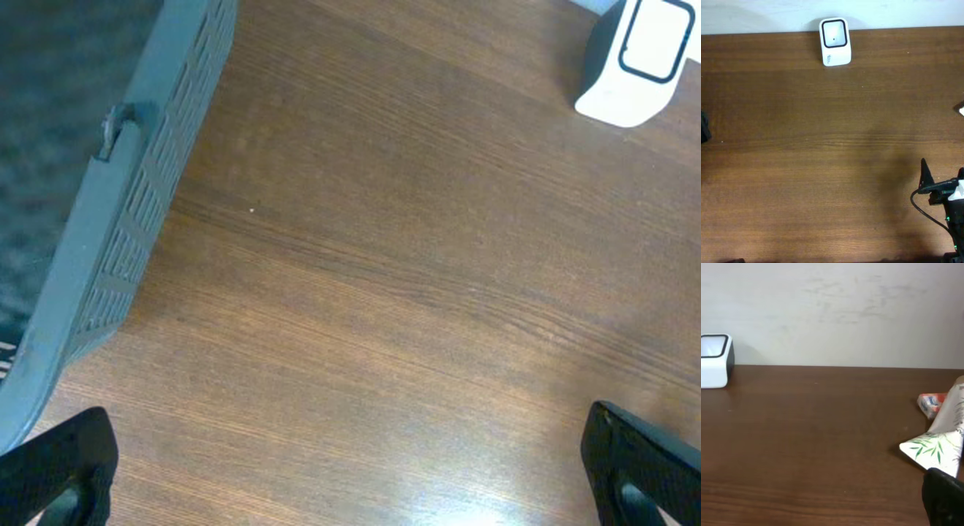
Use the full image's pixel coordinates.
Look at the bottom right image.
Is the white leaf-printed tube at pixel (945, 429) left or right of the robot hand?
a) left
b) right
b)
